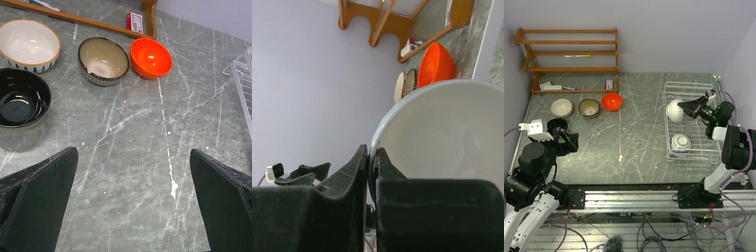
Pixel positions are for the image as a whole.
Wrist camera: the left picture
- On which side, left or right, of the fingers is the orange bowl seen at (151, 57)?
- Right
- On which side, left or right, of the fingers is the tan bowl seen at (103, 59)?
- Left
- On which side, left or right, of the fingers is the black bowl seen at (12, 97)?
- Left
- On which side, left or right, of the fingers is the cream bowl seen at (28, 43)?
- Left
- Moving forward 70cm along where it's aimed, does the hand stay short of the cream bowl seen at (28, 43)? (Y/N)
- N
